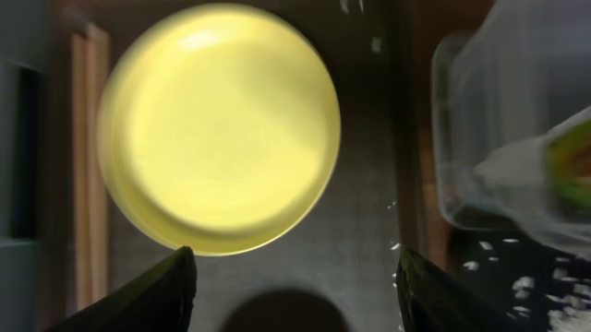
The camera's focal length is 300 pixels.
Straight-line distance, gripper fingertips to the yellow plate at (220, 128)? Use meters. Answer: 0.168
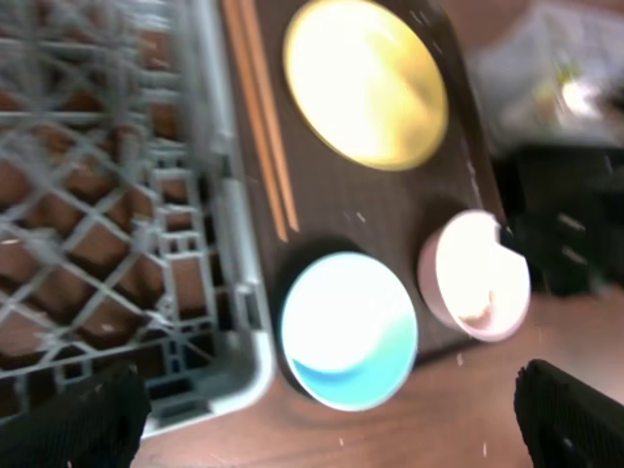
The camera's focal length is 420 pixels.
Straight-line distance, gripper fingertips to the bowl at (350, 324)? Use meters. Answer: 0.288
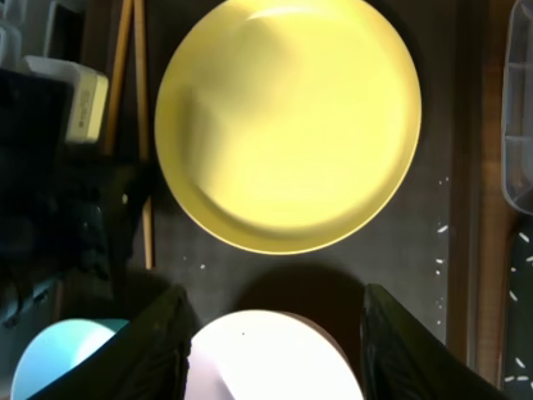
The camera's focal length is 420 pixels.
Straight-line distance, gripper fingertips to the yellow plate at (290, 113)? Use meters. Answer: 0.213
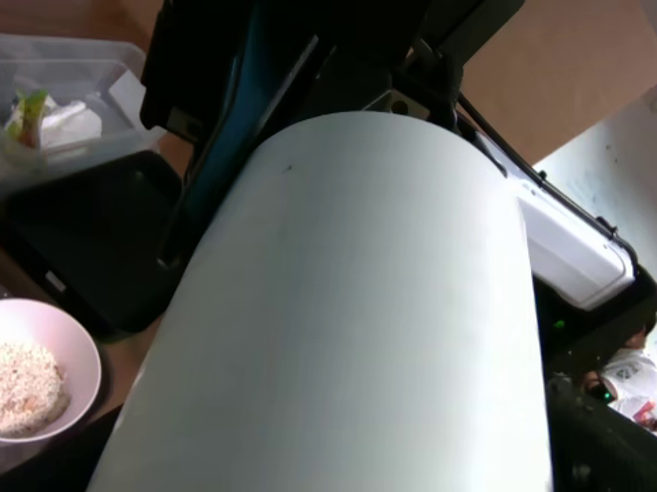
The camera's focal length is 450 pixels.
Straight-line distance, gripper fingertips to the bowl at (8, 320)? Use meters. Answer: 0.406
